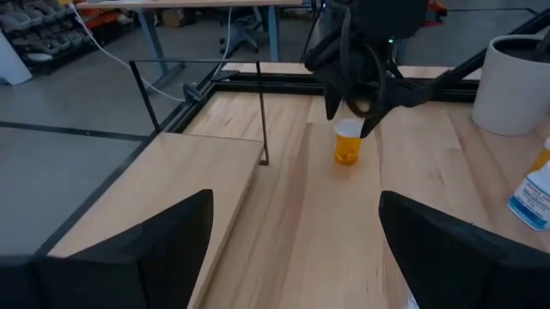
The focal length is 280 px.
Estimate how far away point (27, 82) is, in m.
3.019
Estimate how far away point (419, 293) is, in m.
0.084
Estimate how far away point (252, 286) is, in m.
0.322
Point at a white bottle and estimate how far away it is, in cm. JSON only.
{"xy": [529, 200], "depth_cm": 34.6}
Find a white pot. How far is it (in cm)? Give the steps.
Location: (512, 98)
Edges: (510, 35), (510, 135)
Span in pixels = 135 - 35 = 100 px
True span: about 17.9 cm
Depth = focal length * true span / span in pixels = 280 * 17.9 / 100 = 50.1 cm
